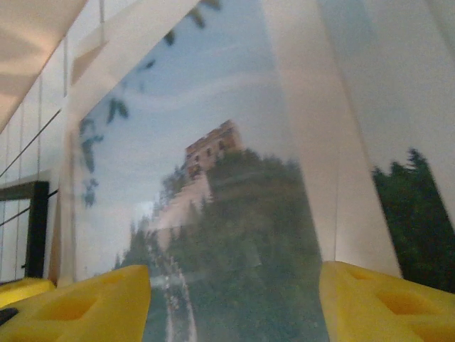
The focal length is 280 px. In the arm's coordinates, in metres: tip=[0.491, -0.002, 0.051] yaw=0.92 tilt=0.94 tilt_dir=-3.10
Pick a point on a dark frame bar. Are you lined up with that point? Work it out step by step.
Dark frame bar: pixel (35, 192)
Where the gripper would land if it went straight down: (287, 267)
Offset right in the image: about -0.336 m
Offset up in the image: about 0.066 m
Image right, in the arm's axes = (cos(yaw), sin(yaw)) = (cos(0.92), sin(0.92)) = (0.606, 0.796)
Image up, in the arm's axes = (-sin(yaw), cos(yaw)) = (-0.796, 0.606)
Move = offset right * image right + offset up * image up = -0.336 * (0.606, 0.796) + 0.066 * (-0.796, 0.606) = (-0.256, -0.227) m
Target = tip + move = (0.491, -0.002) + (-0.256, -0.227) = (0.235, -0.229) m
Distance to move = sqrt((-0.256)^2 + (-0.227)^2) = 0.342 m
Lined up (within 0.02 m)? 0.342 >= 0.02, so no
